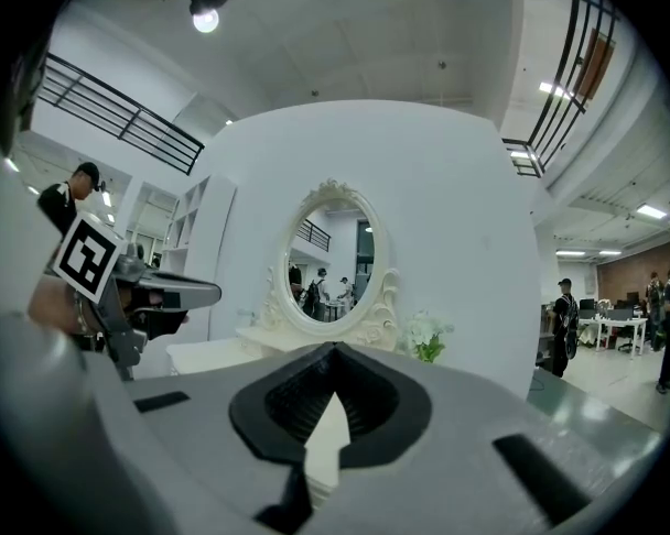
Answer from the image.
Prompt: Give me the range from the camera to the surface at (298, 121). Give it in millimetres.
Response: 1072 mm

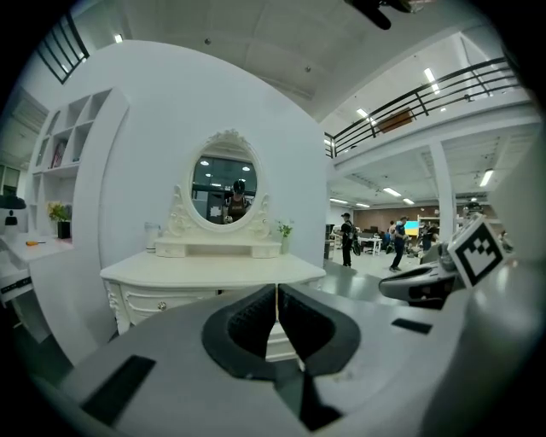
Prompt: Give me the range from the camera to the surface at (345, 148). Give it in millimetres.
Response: 3046 mm

